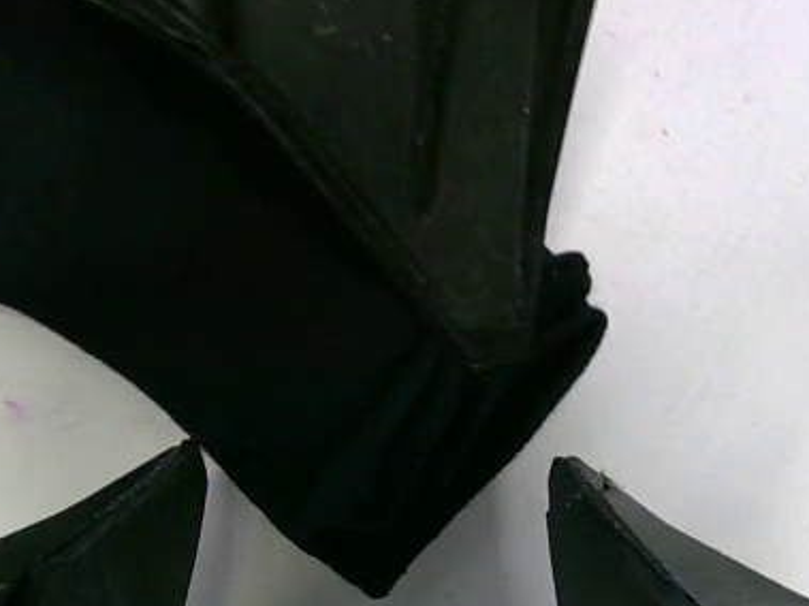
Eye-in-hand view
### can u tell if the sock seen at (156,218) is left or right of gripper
Left

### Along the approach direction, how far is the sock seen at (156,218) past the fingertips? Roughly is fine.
6 centimeters

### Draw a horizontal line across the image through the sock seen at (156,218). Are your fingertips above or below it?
Below

